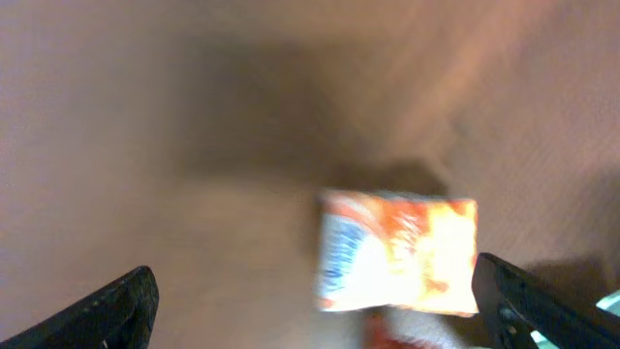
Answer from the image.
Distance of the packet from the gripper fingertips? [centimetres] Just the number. 6
